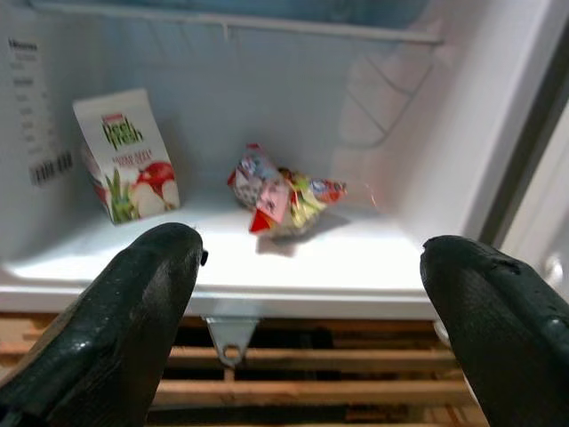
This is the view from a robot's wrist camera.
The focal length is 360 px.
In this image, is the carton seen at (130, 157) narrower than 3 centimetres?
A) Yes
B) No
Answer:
B
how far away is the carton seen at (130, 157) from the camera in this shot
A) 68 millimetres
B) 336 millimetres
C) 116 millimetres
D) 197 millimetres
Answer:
B
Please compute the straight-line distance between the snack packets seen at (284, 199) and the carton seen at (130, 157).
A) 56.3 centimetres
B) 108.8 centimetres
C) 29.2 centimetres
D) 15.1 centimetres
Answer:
D
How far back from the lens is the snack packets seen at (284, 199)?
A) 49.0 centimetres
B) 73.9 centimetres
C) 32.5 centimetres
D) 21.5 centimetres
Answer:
C
